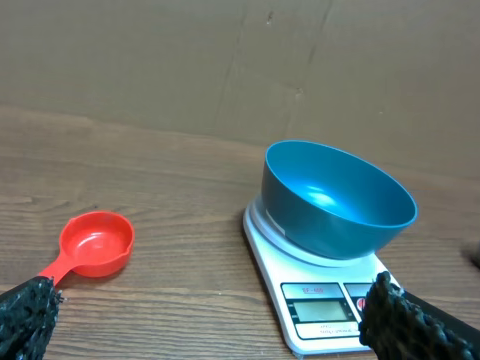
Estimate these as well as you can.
[INFO] estimated width of the blue bowl at 340,191: 137 millimetres
[INFO] front-most of the scoop at 98,233, the blue bowl at 340,191: The scoop
[INFO] the white scale at 318,285 observed depth: 320 millimetres
